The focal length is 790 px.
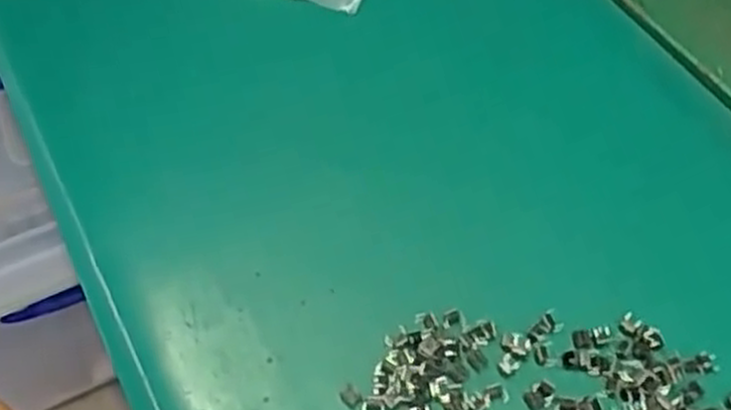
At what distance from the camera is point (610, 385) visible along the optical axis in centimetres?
31.2

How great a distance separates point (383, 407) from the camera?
30.6cm

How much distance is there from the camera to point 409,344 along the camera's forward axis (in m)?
0.316

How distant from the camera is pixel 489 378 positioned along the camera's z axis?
1.033 ft

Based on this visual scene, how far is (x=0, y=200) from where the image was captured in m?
0.763

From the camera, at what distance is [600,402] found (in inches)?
12.10

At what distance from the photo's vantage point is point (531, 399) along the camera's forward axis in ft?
1.016

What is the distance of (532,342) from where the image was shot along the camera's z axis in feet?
1.050
